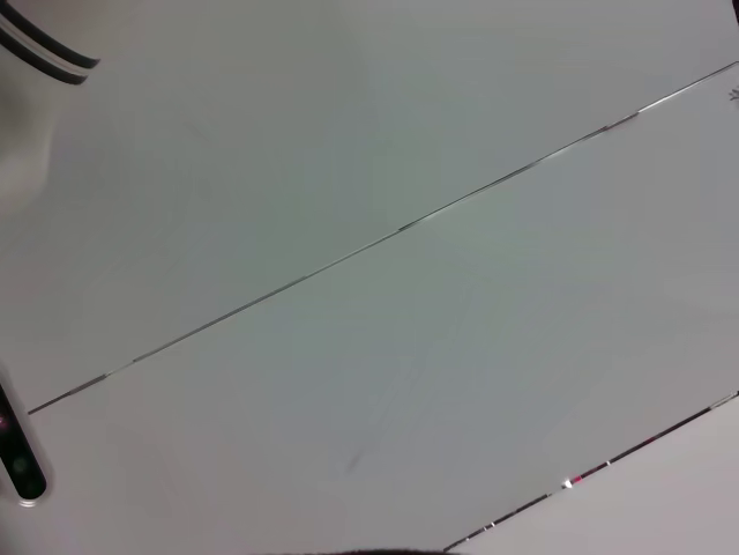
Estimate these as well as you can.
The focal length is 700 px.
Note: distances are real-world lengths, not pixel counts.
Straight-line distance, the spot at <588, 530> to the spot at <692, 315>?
12.4 inches
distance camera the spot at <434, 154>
34.3 inches
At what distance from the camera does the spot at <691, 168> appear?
35.7 inches
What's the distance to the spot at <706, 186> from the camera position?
35.9 inches
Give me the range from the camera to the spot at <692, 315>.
36.8 inches
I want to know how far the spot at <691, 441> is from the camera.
36.8 inches
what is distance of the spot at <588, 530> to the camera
36.2 inches
